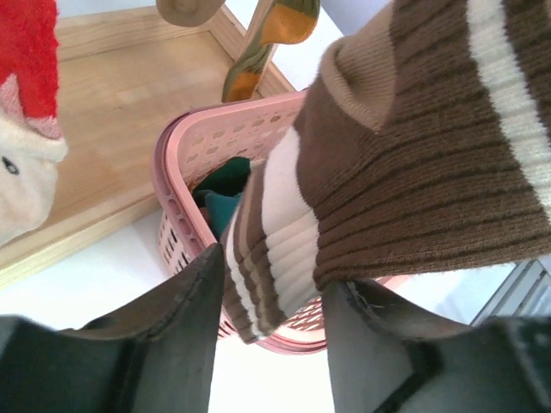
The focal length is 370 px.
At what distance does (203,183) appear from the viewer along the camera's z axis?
0.369m

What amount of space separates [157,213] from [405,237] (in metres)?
0.367

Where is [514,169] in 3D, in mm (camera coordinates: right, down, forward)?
(48, -8, 74)

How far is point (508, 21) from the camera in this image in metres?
0.070

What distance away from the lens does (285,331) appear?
0.233m

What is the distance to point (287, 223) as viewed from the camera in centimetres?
12.0

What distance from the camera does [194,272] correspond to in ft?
0.364

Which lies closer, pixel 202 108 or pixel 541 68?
pixel 541 68

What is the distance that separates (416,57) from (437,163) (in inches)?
0.96

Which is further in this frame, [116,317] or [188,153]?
[188,153]

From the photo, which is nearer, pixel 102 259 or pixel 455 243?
pixel 455 243

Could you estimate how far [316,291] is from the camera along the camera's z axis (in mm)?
122

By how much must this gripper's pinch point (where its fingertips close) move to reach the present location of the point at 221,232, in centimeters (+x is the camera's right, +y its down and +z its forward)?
(-3.9, 0.2, 13.2)

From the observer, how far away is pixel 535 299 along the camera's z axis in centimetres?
64.8

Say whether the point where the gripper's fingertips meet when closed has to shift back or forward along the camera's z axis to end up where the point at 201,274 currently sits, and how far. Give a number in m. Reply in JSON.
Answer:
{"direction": "back", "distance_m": 0.041}

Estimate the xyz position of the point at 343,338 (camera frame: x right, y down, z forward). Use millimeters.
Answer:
(14, 27, 76)

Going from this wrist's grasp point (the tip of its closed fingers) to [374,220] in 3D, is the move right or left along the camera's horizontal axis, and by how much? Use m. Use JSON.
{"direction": "right", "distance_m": 0.027}

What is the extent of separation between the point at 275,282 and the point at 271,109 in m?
0.240

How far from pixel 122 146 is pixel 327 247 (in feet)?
1.262

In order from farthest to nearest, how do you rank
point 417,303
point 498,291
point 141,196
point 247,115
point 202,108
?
point 498,291 → point 417,303 → point 141,196 → point 247,115 → point 202,108

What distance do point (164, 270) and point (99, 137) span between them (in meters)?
0.174

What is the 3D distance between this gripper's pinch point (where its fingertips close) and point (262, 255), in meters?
0.020

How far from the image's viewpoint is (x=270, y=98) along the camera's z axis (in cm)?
33.6

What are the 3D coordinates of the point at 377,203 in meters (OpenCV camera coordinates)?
(0.026, -0.001, 0.094)

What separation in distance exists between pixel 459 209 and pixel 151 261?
1.181 feet

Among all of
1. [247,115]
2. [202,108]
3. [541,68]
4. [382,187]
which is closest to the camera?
[541,68]

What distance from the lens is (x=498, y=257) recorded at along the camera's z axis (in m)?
0.077
